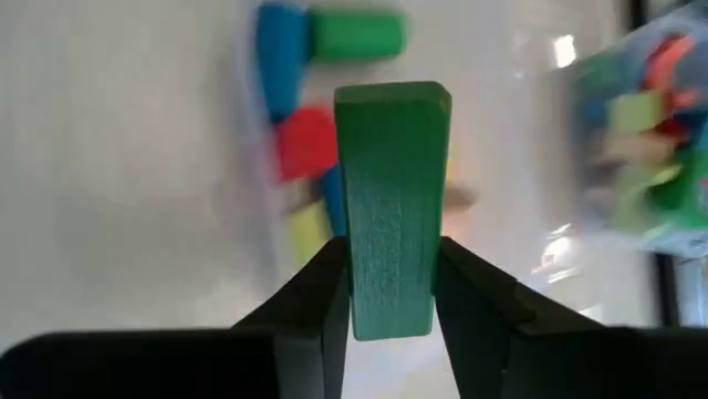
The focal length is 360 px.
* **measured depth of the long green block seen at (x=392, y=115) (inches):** 3.0
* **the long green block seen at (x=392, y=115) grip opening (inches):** 0.9
